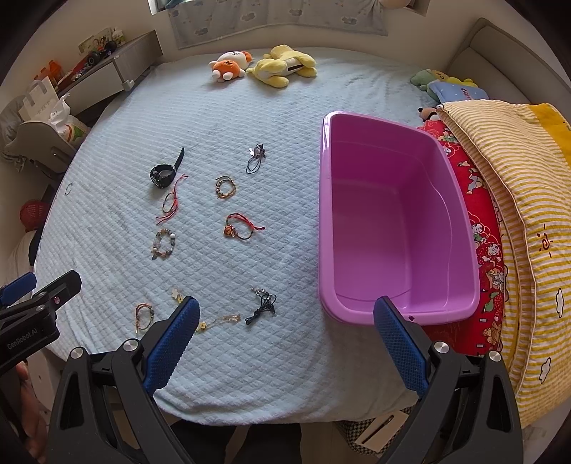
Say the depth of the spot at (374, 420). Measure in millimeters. 341 millimeters
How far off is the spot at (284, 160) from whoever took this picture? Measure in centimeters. 52.1 centimeters
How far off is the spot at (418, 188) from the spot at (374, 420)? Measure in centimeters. 53.1 centimeters
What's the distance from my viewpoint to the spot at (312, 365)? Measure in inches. 14.1 inches
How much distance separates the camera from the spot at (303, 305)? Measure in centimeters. 40.1 centimeters
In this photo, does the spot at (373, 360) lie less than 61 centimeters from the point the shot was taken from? Yes
